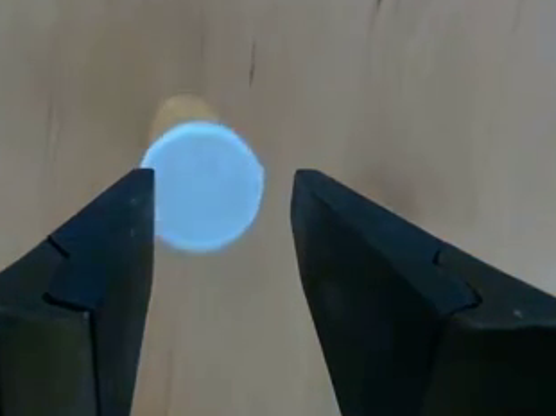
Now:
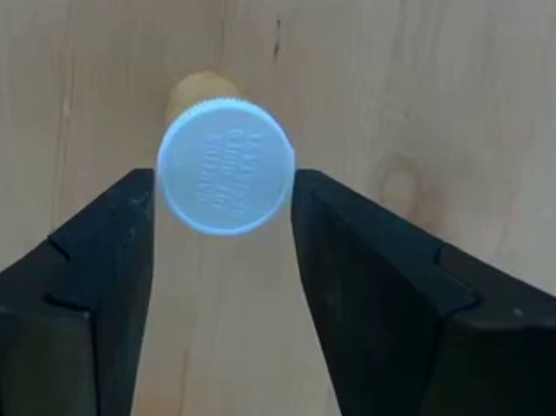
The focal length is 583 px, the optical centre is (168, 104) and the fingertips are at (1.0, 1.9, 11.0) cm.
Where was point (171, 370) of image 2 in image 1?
[155, 375]
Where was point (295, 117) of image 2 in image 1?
[270, 136]
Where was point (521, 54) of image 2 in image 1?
[480, 74]
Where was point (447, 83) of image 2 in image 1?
[412, 101]
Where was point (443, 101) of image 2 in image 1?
[409, 118]
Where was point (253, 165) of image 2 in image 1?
[226, 186]
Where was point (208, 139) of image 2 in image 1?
[182, 163]
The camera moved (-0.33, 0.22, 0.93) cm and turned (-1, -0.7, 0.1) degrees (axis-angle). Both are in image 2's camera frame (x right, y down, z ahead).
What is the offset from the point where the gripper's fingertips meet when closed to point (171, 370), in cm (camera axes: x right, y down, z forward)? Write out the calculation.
Match in image 1: (155, 375)
Lens distortion: small
Without the rotation = (155, 375) rotated by (1, 0.7, -0.1) degrees = (163, 363)
Disparity in x = 163 - 171 = -8 px, too small to triangulate
Estimated depth ≈ 17.5 cm
Right of the camera = (x - centre x) × depth / focal length = (171 - 168) × 17.5 / 583 = 0.1 cm
Down from the camera = (y - centre y) × depth / focal length = (370 - 104) × 17.5 / 583 = 8.0 cm
Offset = (right, down, depth) - fingertips = (0.1, 8.0, 17.5) - (1.0, 1.9, 11.0) = (-0.9, 6.1, 6.5) cm
If I closed now, would that point be between the fingertips? no
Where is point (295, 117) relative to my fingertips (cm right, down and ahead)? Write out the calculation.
Match in image 1: (270, 136)
Lens distortion: small
Without the rotation = (270, 136) rotated by (1, 0.7, -0.1) degrees = (277, 126)
Disparity in x = 277 - 295 = -18 px
Pixels from centre = 277 - 168 = 109 px
Depth = (focal length × move right - pixels from centre × move ahead) / disparity = (583 × (-0.33) - 109 × 0.93) / (-18) = (-192.39 - 101.37) / (-18) = -293.76 / (-18) = 16.3 cm
Right of the camera = (x - centre x) × depth / focal length = (295 - 168) × 16.3 / 583 = 3.6 cm
Down from the camera = (y - centre y) × depth / focal length = (117 - 104) × 16.3 / 583 = 0.4 cm
Offset = (right, down, depth) - fingertips = (3.6, 0.4, 16.3) - (1.0, 1.9, 11.0) = (2.6, -1.5, 5.3) cm
If I closed now, would that point be between the fingertips? no
